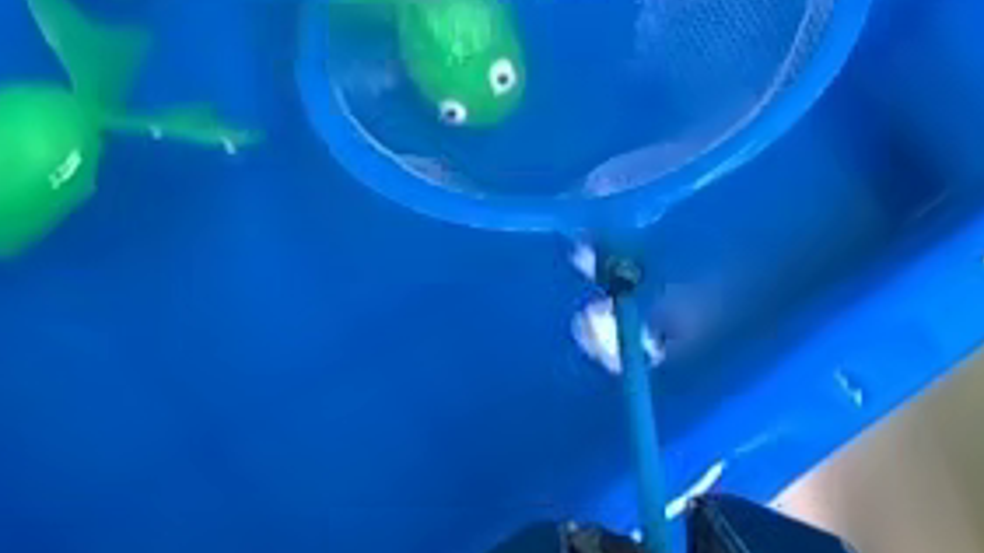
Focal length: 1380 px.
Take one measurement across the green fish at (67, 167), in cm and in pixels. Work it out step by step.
Physical size ≈ 3.7 cm
Opposite edges: (9, 257), (145, 49)
Size in pixels = √((145 - 9)² + (257 - 49)²) = 249 px
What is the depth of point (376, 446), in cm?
19.5
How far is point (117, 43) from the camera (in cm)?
19.8
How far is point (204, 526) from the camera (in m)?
0.191
